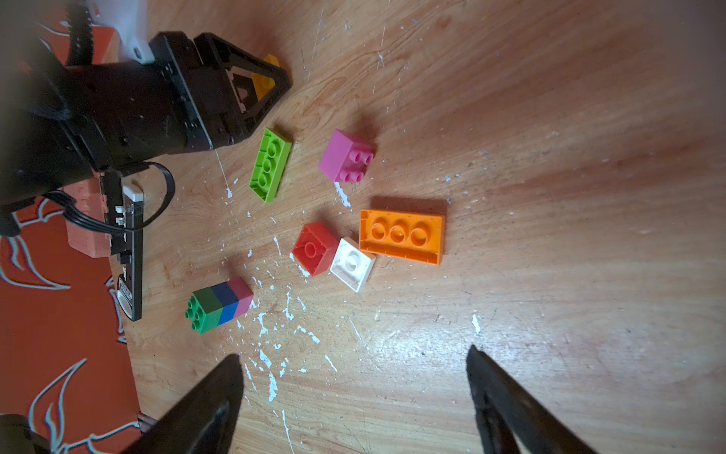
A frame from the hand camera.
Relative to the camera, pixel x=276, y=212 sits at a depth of 0.278 m.
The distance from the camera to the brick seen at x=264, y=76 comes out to 0.240 m.
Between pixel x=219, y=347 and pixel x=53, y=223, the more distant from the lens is pixel x=53, y=223.
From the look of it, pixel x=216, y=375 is 0.080 m from the camera.
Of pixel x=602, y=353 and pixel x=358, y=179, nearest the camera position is pixel x=602, y=353.
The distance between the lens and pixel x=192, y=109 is 0.180 m.
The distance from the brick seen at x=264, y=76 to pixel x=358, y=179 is 0.132 m.
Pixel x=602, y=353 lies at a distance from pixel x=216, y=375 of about 0.193 m.
